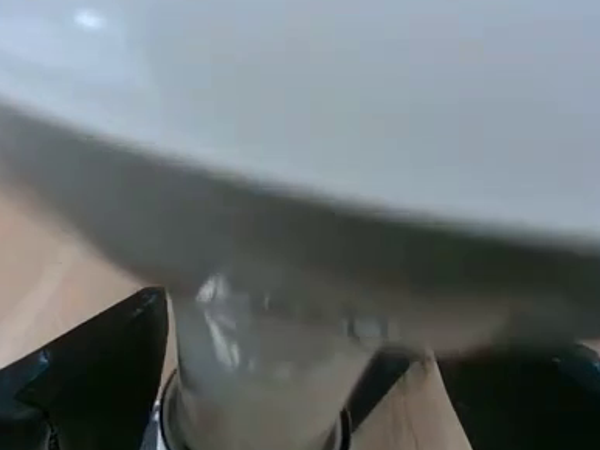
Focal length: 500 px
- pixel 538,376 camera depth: 7.4 cm
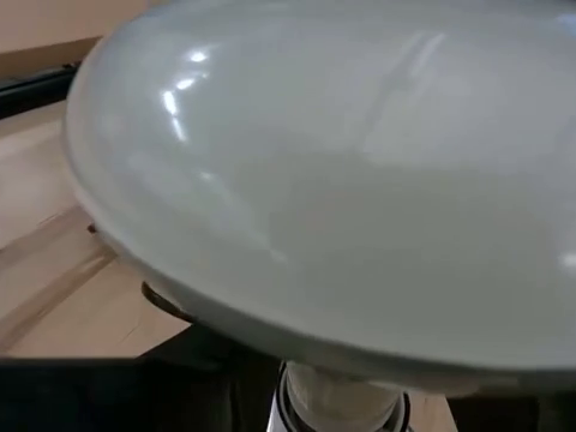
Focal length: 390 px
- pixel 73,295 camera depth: 20.9 cm
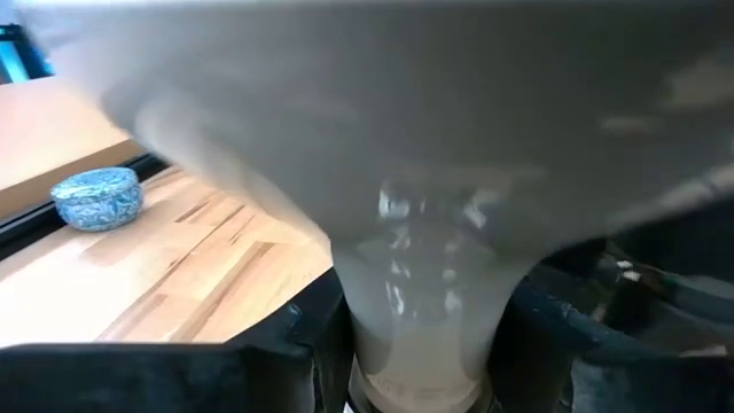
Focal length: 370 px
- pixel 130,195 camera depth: 30.6 cm
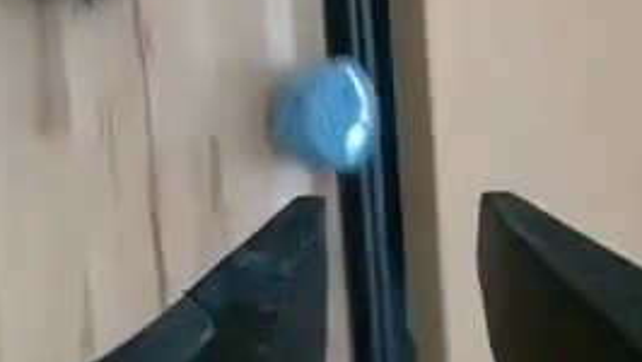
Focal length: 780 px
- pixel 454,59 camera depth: 54.8 cm
